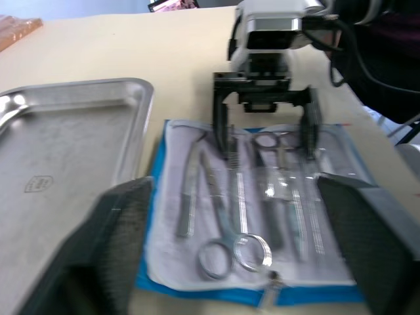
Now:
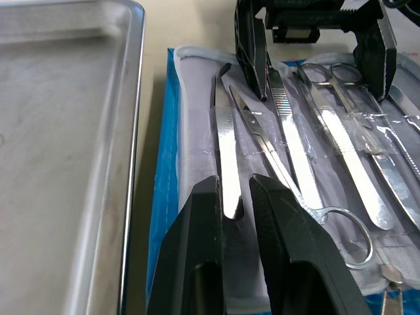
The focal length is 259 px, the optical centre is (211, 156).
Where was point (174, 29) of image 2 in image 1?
[175, 100]
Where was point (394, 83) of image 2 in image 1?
[324, 148]
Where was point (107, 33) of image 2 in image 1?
[127, 102]
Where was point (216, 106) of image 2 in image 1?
[189, 164]
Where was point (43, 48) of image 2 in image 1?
[83, 114]
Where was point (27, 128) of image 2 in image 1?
[68, 172]
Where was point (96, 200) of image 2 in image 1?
hidden
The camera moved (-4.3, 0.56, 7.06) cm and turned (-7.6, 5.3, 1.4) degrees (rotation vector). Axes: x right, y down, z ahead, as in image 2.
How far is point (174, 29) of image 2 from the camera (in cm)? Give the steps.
Match in image 1: (175, 100)
Lens distortion: small
Corrected for the turn = (175, 100) rotated by (7.6, -5.3, -1.4) degrees = (146, 63)
Disparity in y = 63 − 29 = 34 px
Pixels from centre = 63 − 156 = -93 px
Depth = (focal length × move down − pixels from centre × move ahead) / disparity = (259 × 0.56 − (-93) × 7.06) / 34 = (145.04 − (-656.58)) / 34 = 801.62 / 34 = 23.6 cm
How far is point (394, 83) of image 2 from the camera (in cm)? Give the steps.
Match in image 1: (324, 148)
Lens distortion: small
Corrected for the turn = (324, 148) rotated by (7.6, -5.3, -1.4) degrees = (297, 112)
Disparity in x = 297 − 394 = -97 px
Pixels from centre = 297 − 211 = 86 px
Depth = (focal length × move right − pixels from centre × move ahead) / disparity = (259 × (-4.3) − 86 × 7.06) / (-97) = (-1113.7 − 607.16) / (-97) = -1720.86 / (-97) = 17.7 cm
